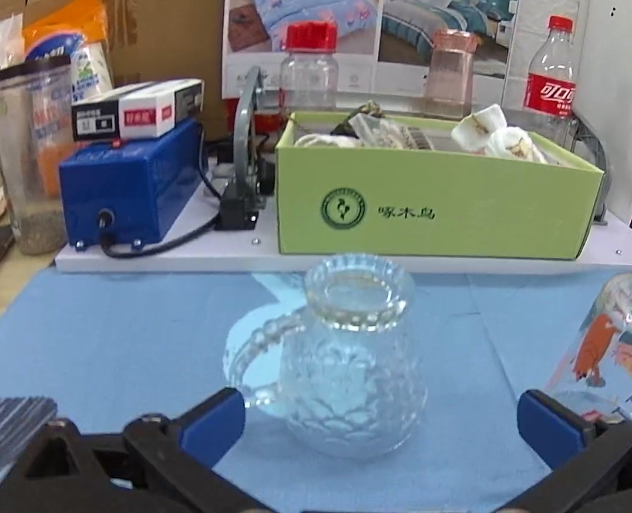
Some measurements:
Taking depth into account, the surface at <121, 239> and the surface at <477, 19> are 52.4 cm apart.
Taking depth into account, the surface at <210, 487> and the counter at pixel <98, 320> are 27.3 cm apart.
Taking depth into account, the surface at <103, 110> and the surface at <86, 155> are 5.1 cm apart.
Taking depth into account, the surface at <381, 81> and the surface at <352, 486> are 51.4 cm apart.
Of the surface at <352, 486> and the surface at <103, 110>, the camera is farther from the surface at <103, 110>.
